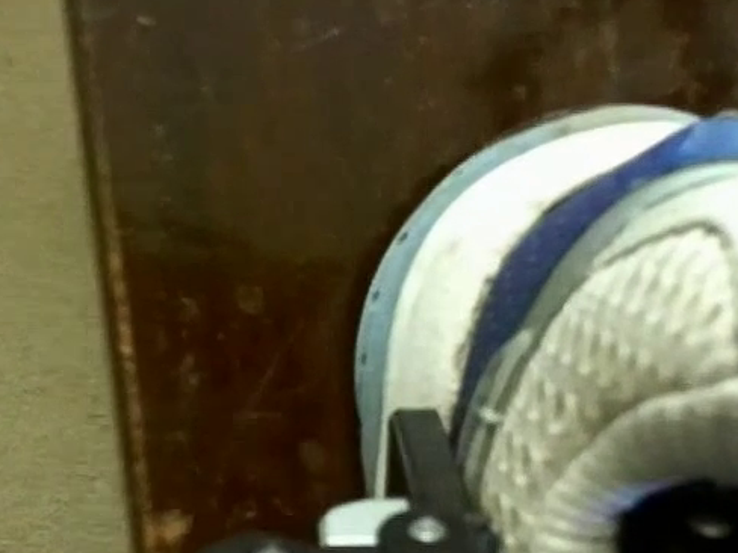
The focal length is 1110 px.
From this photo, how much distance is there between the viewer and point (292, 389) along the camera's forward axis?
214mm

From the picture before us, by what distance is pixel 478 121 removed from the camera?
0.740 feet

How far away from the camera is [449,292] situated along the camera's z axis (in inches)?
7.05

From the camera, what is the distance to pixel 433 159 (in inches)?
8.78

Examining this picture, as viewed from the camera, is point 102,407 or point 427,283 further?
point 102,407

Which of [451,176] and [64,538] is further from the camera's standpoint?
[64,538]

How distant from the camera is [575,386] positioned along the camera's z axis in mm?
120

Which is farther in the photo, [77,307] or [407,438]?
[77,307]

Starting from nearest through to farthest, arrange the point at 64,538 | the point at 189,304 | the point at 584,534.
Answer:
1. the point at 584,534
2. the point at 189,304
3. the point at 64,538

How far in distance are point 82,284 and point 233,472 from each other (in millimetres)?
793

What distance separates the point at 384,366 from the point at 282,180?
0.157ft

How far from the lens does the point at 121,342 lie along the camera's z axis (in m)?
0.21

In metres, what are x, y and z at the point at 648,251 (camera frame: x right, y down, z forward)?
(0.028, -0.002, 0.116)

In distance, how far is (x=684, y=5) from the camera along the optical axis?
0.24 meters

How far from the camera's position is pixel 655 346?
0.11 meters

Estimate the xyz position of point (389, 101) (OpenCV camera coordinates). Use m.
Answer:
(0.004, -0.034, 0.221)

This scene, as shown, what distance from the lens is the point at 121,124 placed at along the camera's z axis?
207 mm

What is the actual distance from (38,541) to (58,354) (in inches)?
6.57

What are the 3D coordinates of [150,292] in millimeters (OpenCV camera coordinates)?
(-42, 3, 208)

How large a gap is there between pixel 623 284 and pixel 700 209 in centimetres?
1.1

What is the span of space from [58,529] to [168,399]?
2.654ft

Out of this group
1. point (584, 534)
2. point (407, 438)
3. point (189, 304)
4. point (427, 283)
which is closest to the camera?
point (584, 534)

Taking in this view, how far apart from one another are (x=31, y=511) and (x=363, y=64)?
82.7cm
